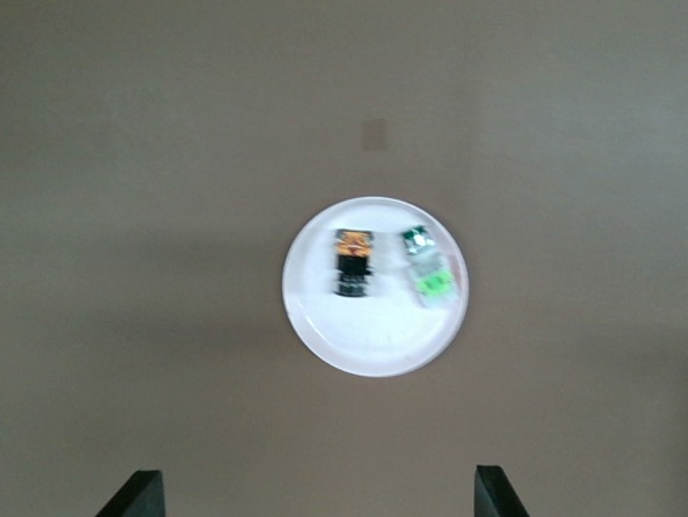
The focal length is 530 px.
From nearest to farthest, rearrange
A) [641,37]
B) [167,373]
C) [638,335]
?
[641,37], [638,335], [167,373]

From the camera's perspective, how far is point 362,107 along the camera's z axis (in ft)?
1.704

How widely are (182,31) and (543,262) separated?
42.4 centimetres

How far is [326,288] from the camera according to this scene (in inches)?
21.40

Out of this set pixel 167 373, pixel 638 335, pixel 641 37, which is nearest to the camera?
pixel 641 37

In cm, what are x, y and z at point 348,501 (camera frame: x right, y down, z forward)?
(0.4, 27.4, 57.9)

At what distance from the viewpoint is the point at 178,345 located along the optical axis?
575 millimetres

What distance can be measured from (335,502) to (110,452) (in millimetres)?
267

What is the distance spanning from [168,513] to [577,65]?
65.1cm

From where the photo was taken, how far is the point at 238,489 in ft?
1.942

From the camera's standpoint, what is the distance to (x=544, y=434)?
0.545 metres

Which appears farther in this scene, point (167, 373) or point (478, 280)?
point (167, 373)

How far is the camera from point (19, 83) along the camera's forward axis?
55.3 cm

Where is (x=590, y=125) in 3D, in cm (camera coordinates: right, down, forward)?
(23.5, -12.6, 49.9)

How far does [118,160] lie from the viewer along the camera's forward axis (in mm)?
554

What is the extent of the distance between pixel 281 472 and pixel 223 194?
1.029 ft

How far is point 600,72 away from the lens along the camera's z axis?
1.613 ft

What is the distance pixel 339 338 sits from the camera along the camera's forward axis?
0.551 metres

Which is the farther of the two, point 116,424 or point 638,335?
point 116,424

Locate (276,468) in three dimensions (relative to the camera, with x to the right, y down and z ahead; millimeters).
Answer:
(-77, 237, 583)

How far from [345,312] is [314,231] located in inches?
3.55

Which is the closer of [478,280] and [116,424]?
[478,280]

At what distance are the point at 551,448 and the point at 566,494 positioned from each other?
0.188 ft
